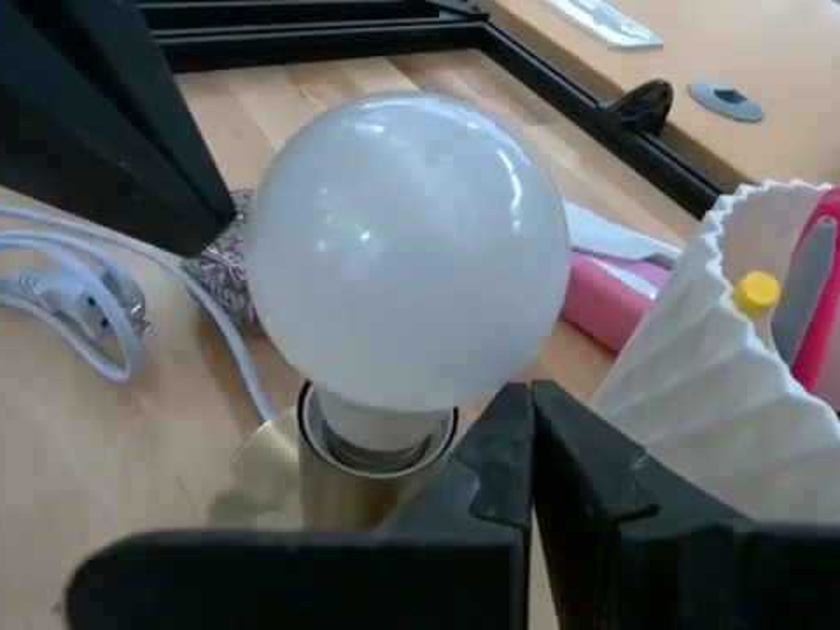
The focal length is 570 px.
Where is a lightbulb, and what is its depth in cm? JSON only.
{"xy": [408, 259], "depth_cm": 8.3}
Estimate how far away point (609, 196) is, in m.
0.374
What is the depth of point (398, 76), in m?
0.425
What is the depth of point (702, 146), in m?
0.451
